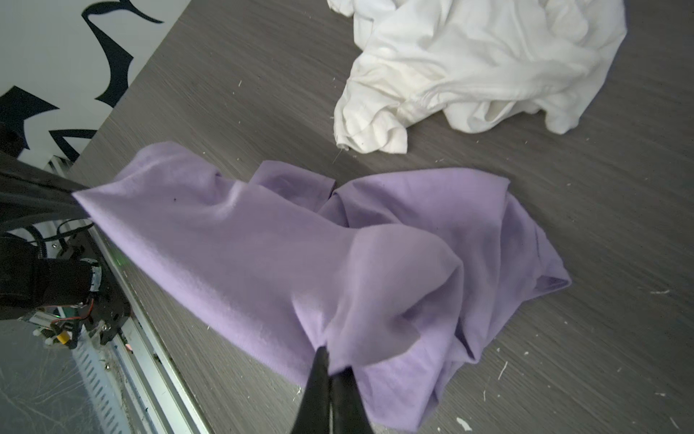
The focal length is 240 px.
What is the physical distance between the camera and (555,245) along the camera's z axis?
225 mm

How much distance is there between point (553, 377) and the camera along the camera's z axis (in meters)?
0.206

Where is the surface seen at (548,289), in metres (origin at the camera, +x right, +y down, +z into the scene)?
(0.189, 0.057, 0.213)

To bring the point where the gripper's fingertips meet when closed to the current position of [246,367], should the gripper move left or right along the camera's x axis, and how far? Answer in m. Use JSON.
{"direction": "left", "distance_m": 0.102}

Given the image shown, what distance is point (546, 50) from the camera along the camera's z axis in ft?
0.711

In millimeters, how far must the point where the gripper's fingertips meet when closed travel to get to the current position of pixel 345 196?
181

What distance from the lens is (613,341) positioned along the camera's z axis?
7.87 inches

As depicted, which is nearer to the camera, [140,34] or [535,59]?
[535,59]

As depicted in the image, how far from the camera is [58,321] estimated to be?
0.338m

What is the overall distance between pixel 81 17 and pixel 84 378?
0.575 m

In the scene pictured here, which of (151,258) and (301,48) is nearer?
(151,258)

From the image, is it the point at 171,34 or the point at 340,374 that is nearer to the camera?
the point at 340,374

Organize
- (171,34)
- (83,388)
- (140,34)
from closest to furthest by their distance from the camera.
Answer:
1. (83,388)
2. (171,34)
3. (140,34)

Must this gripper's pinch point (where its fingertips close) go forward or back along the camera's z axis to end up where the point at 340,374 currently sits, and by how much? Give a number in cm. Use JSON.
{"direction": "back", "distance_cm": 1.8}

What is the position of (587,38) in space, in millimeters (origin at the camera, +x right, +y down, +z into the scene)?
(231, -153, 221)

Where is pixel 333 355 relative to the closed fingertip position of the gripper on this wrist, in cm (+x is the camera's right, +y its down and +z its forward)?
(0.1, -0.6, -1.0)

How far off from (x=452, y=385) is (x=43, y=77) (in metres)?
0.782

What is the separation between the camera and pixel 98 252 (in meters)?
0.402

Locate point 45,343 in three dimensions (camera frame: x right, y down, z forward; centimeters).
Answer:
(-45.7, 18.5, 38.6)

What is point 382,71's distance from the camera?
0.264 m

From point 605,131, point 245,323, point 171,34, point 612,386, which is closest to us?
point 245,323

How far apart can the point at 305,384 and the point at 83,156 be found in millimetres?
643

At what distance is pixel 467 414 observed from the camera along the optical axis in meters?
0.218

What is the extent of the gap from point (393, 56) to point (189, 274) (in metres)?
0.257

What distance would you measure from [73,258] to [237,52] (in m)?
0.420

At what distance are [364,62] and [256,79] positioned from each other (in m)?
0.198

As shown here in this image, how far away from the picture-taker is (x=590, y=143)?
0.769 feet
